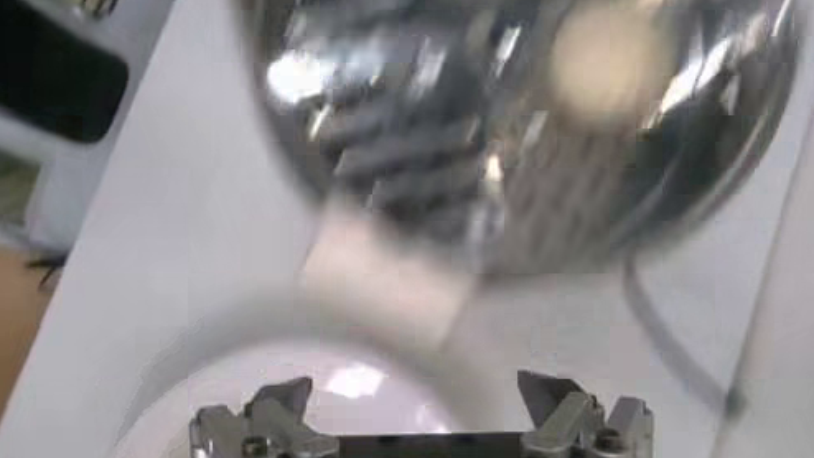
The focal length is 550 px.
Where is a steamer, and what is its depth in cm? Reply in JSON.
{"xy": [533, 107], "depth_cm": 32.7}
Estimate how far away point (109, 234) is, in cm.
44.8
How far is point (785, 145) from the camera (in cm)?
53.3
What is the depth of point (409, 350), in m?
0.47
